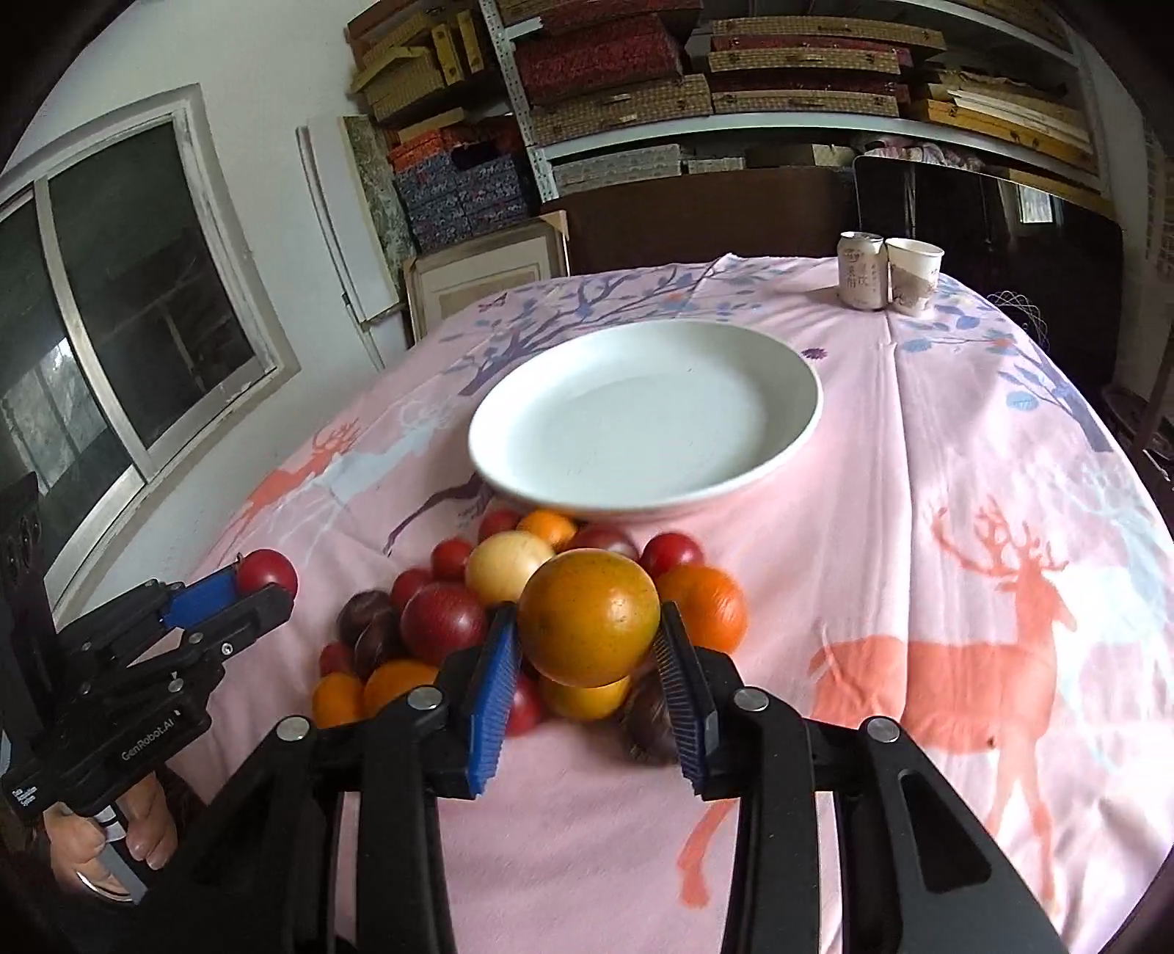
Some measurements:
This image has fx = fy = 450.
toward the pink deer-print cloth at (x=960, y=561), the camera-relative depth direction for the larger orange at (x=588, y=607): farther
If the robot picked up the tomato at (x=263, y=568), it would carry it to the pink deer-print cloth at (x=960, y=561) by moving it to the right in the frame.
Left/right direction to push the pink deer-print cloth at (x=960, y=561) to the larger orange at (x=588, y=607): left.
